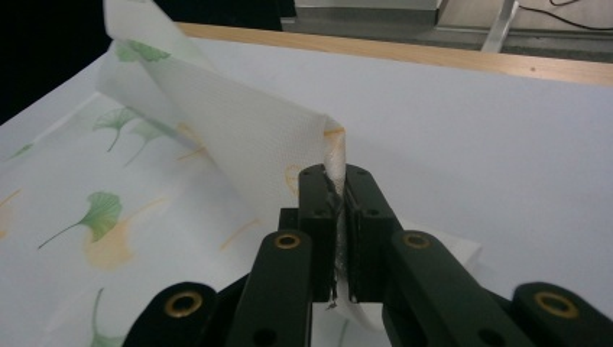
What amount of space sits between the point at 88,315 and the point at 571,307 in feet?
0.75

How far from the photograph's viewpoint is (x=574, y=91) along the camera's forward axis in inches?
9.05

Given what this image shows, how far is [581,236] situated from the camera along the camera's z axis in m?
0.16

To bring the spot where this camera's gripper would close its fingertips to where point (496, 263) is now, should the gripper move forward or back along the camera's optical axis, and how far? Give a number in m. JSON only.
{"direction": "forward", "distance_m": 0.050}

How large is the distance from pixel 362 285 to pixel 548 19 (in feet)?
5.87

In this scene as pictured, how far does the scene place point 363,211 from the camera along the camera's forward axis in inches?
3.12

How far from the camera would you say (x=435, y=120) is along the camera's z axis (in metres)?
0.23

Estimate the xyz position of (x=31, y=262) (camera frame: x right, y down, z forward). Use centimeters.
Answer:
(-19.5, 6.3, 22.1)

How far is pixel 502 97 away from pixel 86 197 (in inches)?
13.28

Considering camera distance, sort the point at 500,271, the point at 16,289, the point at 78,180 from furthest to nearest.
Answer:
the point at 78,180, the point at 16,289, the point at 500,271

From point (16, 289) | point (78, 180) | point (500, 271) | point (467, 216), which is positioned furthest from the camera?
point (78, 180)

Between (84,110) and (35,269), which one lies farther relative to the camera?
(84,110)

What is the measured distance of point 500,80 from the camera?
0.25 m

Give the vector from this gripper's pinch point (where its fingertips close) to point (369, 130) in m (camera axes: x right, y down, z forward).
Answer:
(0.039, -0.039, 0.128)

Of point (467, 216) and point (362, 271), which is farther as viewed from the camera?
point (467, 216)

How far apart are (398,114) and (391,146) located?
0.112ft

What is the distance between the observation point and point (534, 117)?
0.723 ft

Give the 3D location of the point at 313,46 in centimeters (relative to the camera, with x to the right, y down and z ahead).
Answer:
(0.8, -13.7, 34.1)

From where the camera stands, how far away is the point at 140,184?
24.9 cm

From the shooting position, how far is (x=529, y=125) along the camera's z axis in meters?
0.22

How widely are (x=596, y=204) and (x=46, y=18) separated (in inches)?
25.38

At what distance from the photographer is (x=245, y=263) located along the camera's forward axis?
18.9 cm

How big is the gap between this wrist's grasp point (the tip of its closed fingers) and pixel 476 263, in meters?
0.10

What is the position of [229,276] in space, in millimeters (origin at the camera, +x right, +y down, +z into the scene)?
(-45, 61, 185)

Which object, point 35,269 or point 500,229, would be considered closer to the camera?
point 500,229

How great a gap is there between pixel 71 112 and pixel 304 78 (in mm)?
260

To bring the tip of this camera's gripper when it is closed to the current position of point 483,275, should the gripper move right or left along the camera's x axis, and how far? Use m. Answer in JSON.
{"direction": "right", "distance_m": 0.082}
